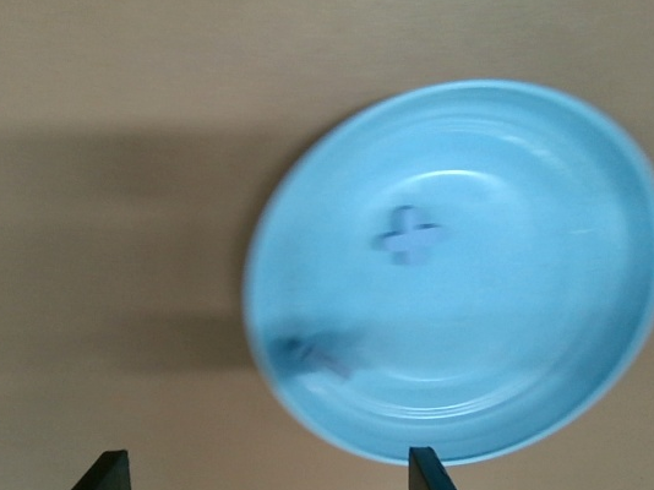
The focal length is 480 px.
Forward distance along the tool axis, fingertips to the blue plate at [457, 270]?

8.3 centimeters

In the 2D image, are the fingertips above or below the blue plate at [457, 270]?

below

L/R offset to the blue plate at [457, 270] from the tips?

9.1 centimeters right

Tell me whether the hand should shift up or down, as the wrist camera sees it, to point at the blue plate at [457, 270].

up

